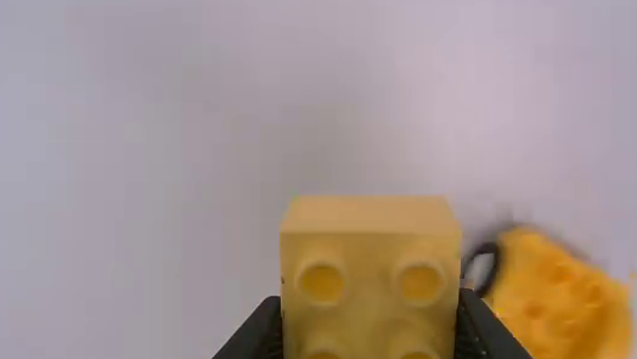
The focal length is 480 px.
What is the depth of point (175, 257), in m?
0.191
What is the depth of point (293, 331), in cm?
8.9
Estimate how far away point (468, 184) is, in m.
0.190
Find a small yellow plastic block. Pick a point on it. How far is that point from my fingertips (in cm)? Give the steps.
Where the fingertips would meet: pixel (370, 319), depth: about 9.5 cm
Small yellow plastic block: pixel (370, 263), depth: about 8.8 cm
Forward = object depth - fingertip depth = 8.8 - 9.5 = -0.7 cm
Right of the fingertips: about 0.0 cm
Down from the fingertips: about -1.3 cm
Distance = sqrt(forward^2 + right^2 + down^2) = sqrt((-0.7)^2 + 0.0^2 + (-1.3)^2) = 1.5 cm
